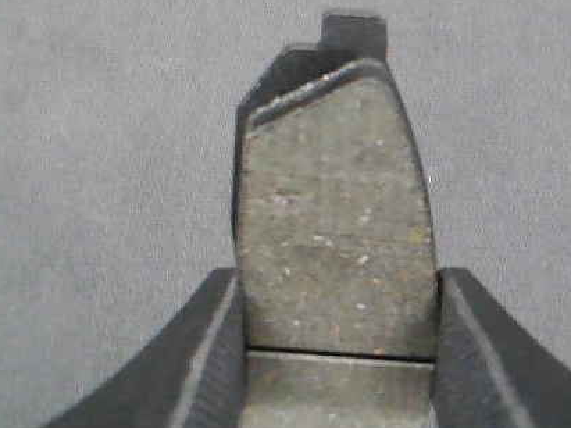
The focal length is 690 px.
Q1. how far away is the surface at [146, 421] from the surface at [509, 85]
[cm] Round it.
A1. 28

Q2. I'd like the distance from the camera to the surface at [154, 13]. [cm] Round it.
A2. 36

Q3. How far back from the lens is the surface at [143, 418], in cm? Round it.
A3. 8

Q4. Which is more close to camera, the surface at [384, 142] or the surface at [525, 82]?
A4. surface at [384, 142]

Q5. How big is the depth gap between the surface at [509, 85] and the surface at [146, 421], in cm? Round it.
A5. 24

